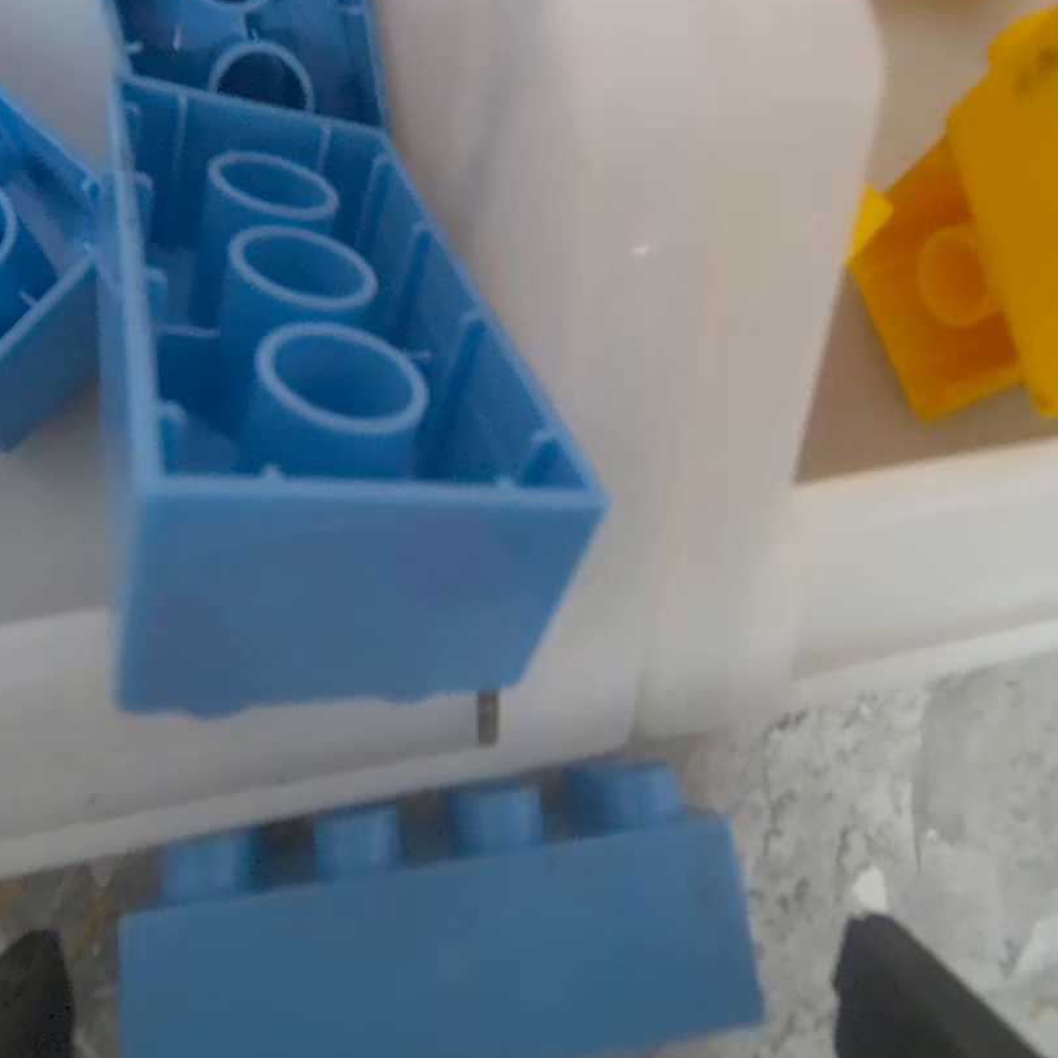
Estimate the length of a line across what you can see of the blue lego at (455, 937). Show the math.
True size ~ 6.3 cm
Opposite edges: (120, 1004), (743, 881)
Apparent size = sqrt((743 - 120)**2 + (1004 - 881)**2) = 635 px
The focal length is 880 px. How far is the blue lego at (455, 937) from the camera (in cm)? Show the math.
Distance from the camera = focal length * true size / apparent size = 880 * 6.3 / 635 = 8.7 cm
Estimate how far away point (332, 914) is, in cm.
8.7
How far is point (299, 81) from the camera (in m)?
0.11
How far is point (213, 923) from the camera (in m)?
0.09
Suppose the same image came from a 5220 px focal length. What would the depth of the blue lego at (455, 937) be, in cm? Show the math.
Distance from the camera = focal length * true size / apparent size = 5220 * 6.3 / 635 = 51.8 cm
